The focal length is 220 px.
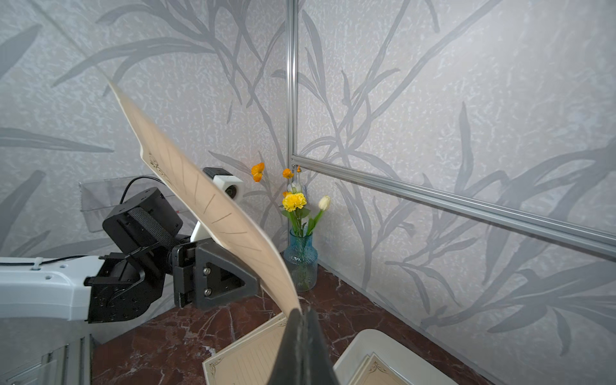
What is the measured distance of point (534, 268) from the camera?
18.03 inches

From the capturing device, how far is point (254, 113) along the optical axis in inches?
30.39

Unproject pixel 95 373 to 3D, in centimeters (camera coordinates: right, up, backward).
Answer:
(-49.7, -40.6, -52.2)

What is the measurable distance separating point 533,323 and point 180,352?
2.768ft

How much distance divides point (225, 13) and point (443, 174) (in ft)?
2.412

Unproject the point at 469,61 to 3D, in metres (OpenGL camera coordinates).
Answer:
(0.360, 0.262, -0.460)

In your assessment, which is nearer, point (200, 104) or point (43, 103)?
point (43, 103)

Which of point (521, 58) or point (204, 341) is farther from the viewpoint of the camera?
point (204, 341)

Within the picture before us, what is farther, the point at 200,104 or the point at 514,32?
the point at 200,104

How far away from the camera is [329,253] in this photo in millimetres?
899

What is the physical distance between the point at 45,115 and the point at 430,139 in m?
0.874

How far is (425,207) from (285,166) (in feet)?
1.794

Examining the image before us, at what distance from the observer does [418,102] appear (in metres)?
0.546

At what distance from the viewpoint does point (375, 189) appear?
2.252 ft

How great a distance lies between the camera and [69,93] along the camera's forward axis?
473 mm

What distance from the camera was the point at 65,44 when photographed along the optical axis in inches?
17.81

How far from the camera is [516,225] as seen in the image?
16.91 inches

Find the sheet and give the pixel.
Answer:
(206, 203)
